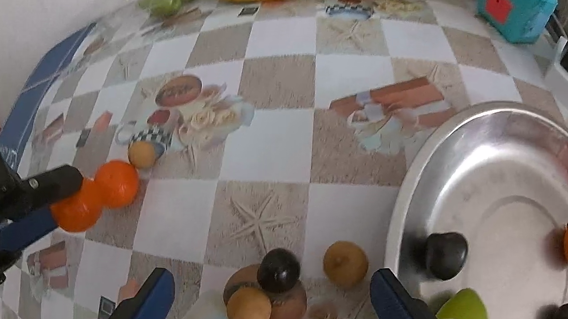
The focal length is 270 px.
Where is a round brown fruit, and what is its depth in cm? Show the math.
Location: (343, 260)
Edges: (329, 279), (360, 248)
Apparent size = √((360 - 329)² + (279 - 248)²) = 44 px
Physical size ≈ 2.4 cm
Distance from the camera = focal length · physical size / apparent size = 270 · 2.4 / 44 = 14.7 cm
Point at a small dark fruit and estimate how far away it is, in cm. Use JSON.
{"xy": [447, 250], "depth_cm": 12.5}
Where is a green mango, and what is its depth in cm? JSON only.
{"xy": [465, 308], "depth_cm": 10.7}
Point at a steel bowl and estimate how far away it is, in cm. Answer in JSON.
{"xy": [502, 175], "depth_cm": 14.5}
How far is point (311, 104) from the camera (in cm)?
20.0
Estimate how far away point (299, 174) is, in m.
0.184
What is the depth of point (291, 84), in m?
0.210
